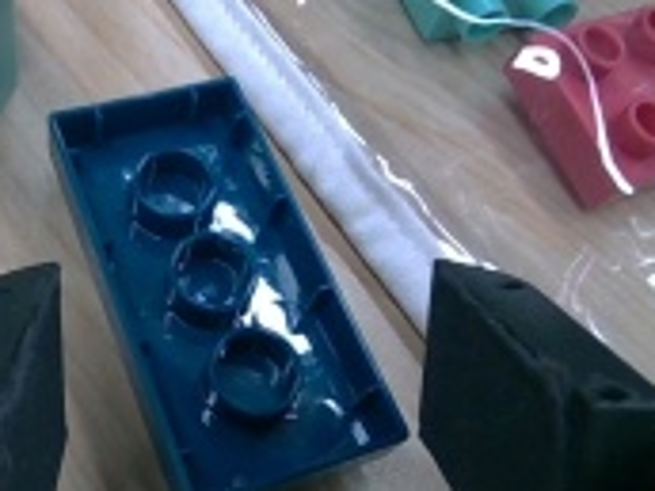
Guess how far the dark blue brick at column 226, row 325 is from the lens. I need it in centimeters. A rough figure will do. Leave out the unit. 12
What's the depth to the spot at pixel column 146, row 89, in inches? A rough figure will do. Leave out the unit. 6
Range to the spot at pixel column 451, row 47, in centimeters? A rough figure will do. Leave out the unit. 17
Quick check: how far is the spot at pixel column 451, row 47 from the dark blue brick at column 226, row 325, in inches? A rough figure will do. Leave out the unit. 3
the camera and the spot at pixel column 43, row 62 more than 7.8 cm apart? yes
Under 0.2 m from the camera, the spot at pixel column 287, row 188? yes
